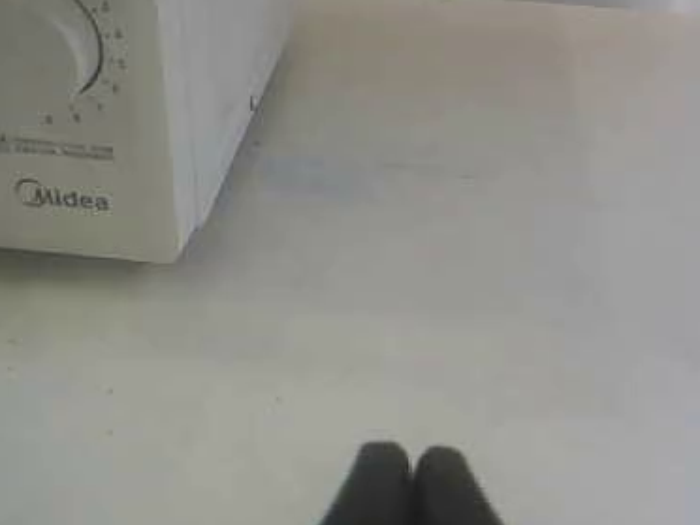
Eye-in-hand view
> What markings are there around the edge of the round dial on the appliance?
There are small dark numbers or marks spaced around the dial.
> The point at x=475, y=55 is how far from the Midea logo seen at x=63, y=194?
0.33 meters
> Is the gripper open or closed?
The gripper is closed or very nearly closed, with its two fingertips together.
> How far back from the lens is the Midea logo seen at x=63, y=194?
0.37 meters
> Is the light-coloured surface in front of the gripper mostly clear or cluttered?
mostly clear
